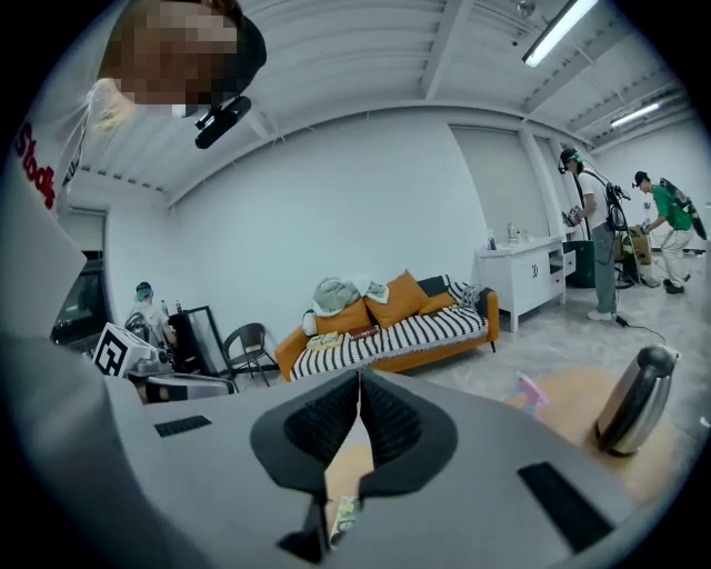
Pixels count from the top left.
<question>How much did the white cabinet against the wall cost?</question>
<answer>The photo doesn't show what the cabinet cost, so I can't tell.</answer>
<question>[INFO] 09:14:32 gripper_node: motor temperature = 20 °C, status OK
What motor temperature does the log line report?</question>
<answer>20 °C</answer>
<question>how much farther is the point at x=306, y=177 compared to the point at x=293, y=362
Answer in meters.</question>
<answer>0.42</answer>
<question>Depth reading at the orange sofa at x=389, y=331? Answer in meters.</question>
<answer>1.31</answer>
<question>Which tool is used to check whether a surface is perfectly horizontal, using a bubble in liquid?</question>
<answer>A spirit level</answer>
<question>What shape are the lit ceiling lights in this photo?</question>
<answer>They are long, straight and narrow, like tubes or bars.</answer>
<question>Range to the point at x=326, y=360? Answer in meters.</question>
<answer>1.14</answer>
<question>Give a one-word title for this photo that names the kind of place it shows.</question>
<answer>Indoors</answer>
